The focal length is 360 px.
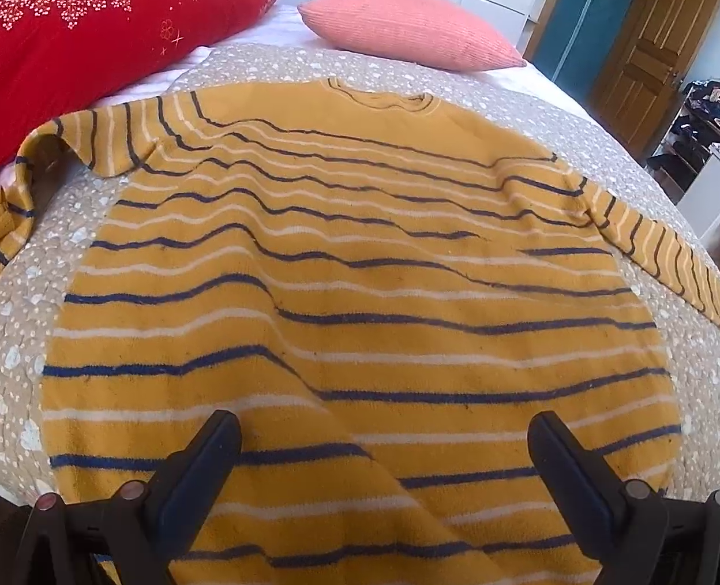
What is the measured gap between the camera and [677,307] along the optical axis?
0.235m

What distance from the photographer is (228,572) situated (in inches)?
3.46

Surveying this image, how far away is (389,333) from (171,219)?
14.2 centimetres

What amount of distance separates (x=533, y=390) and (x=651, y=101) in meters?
2.815

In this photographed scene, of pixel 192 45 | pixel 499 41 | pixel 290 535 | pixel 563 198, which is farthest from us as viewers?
pixel 499 41

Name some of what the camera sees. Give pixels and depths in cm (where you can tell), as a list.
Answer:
- red pillow (72, 23)
- striped sweater (355, 295): 17.4 cm
- pink pillow (412, 35): 48.2 cm

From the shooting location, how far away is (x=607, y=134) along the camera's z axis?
0.541m

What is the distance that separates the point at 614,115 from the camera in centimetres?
206.0

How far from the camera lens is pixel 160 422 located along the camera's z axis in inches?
4.51

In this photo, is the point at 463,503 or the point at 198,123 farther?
the point at 198,123

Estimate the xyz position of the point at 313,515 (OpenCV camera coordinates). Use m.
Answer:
(-0.016, 0.073, 0.101)

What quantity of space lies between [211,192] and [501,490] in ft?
0.746

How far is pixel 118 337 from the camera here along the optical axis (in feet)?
0.434

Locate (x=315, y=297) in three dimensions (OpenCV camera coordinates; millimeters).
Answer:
(-21, 3, 169)

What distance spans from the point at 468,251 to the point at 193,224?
16.6 centimetres

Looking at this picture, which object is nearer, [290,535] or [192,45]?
[290,535]

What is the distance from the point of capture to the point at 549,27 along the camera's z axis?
76.12 inches

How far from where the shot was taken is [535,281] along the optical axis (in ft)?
0.671
